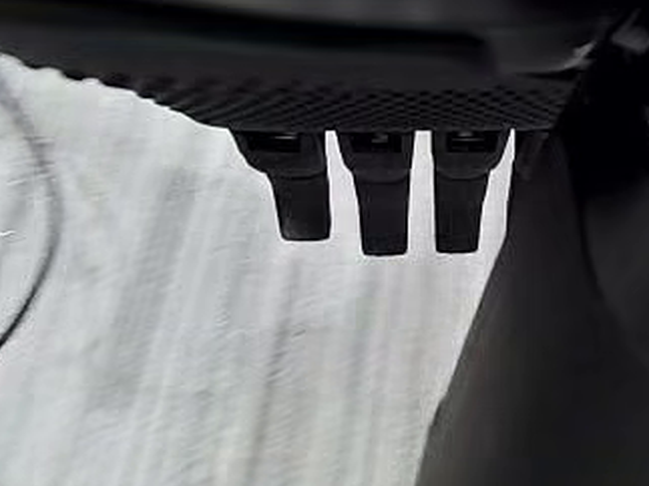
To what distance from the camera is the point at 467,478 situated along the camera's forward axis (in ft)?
0.238

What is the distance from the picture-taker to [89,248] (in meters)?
0.657

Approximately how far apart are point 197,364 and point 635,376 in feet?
1.985

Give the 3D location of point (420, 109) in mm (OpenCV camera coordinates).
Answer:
(11, -15, 69)

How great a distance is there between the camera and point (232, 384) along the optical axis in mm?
624

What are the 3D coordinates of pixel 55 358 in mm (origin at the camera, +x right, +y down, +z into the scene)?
(-239, 103, 631)

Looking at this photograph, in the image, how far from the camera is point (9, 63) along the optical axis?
70.1cm

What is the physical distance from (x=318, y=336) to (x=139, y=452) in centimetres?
18.3

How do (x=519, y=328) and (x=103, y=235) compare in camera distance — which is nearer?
(x=519, y=328)

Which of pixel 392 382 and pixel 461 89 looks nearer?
pixel 461 89

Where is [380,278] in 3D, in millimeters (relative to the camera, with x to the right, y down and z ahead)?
(60, 37, 645)

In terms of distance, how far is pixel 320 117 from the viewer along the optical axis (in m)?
0.078

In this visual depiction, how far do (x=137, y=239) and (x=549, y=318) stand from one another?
636 mm

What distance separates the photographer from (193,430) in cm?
61.5

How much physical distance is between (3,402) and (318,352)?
274 mm

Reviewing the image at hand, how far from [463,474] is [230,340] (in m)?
0.575

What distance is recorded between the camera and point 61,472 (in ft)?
1.992

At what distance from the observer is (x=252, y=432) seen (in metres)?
0.615

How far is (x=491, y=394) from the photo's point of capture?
0.067 meters

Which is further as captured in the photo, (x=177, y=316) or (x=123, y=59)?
(x=177, y=316)

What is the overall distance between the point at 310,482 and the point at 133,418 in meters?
0.172
